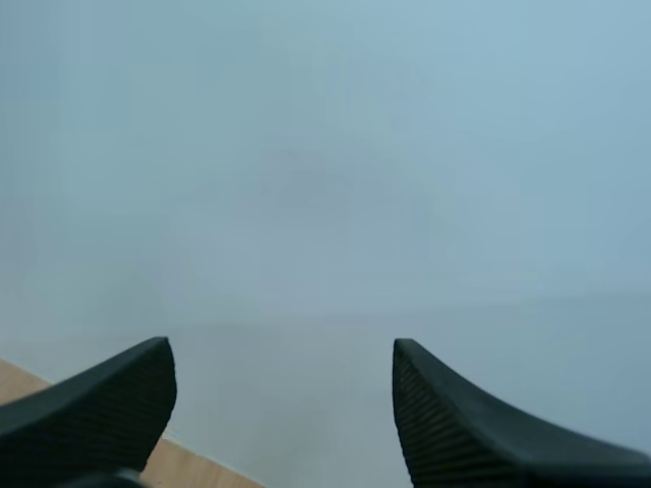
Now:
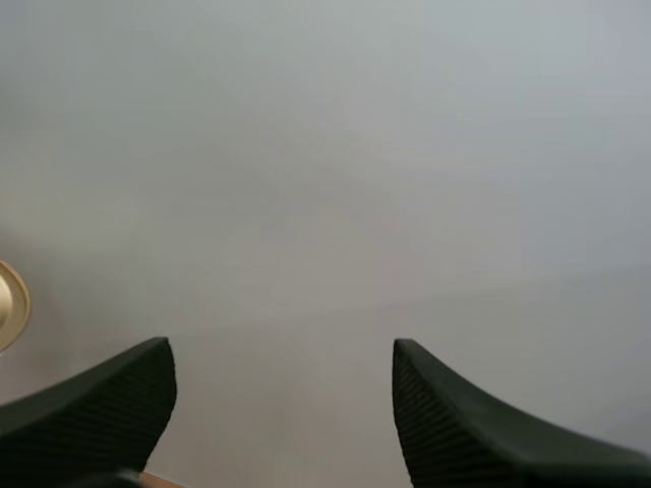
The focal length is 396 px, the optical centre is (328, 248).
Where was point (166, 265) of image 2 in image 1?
[250, 244]
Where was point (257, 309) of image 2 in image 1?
[355, 300]
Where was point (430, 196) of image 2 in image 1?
[619, 158]
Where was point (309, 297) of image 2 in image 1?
[422, 289]
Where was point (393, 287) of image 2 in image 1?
[539, 283]
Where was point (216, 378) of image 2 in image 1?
[302, 373]
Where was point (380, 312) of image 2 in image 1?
[517, 314]
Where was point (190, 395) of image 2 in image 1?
[273, 388]
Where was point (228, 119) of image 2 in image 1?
[332, 56]
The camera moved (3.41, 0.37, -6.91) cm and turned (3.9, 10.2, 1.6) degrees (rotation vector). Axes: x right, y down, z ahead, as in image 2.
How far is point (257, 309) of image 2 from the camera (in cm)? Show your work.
Same point in image 1: (355, 300)
Lens distortion: small
Corrected for the turn = (355, 300) rotated by (-3.9, -10.2, -1.6) degrees = (286, 328)
Disparity in x = 286 - 257 = 29 px
Pixels from centre = 286 - 328 = -42 px
Depth = (focal length * move right - pixels from centre * move ahead) / disparity = (396 * 3.41 - (-42) * (-6.91)) / 29 = (1350.36 - 290.22) / 29 = 1060.14 / 29 = 36.6 cm
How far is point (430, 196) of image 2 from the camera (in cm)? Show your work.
Same point in image 1: (619, 158)
Lens distortion: small
Corrected for the turn = (619, 158) rotated by (-3.9, -10.2, -1.6) degrees = (517, 187)
Disparity in x = 517 - 430 = 87 px
Pixels from centre = 517 - 328 = 189 px
Depth = (focal length * move right - pixels from centre * move ahead) / disparity = (396 * 3.41 - 189 * (-6.91)) / 87 = (1350.36 - (-1305.99)) / 87 = 2656.35 / 87 = 30.5 cm
